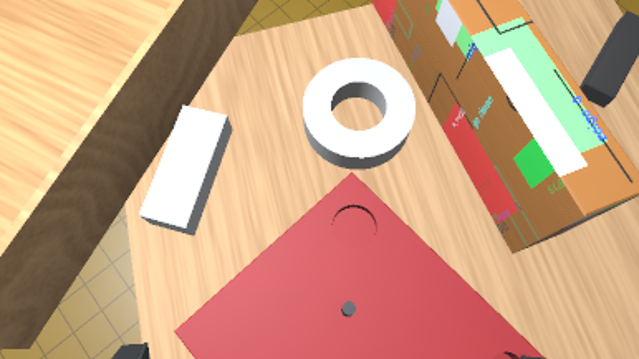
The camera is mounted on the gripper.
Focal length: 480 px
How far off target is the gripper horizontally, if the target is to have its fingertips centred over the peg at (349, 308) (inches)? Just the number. 0.8
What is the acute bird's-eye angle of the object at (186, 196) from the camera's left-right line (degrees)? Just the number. 75
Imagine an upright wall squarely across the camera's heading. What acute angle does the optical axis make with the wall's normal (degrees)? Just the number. 70
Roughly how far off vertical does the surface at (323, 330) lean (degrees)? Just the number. 90
